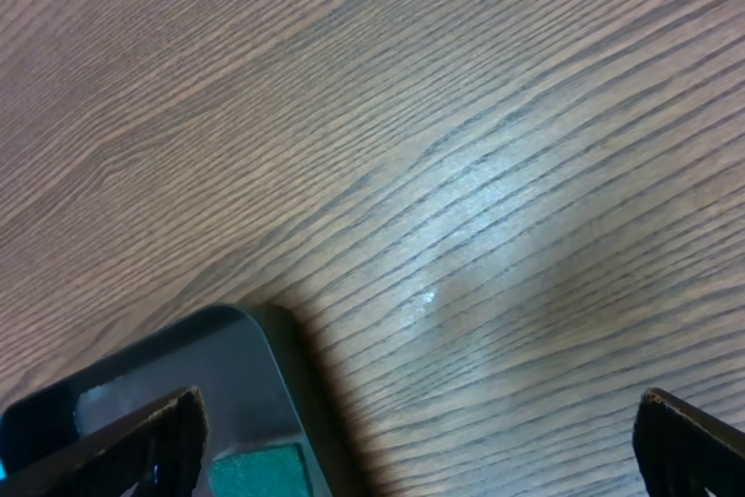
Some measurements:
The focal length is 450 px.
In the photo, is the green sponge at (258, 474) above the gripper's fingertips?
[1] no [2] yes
1
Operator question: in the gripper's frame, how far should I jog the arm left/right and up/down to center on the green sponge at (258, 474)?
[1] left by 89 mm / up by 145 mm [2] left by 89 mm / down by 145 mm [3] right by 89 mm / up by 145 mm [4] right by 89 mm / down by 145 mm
2
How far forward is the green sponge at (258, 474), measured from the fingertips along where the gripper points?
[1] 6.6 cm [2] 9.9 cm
2
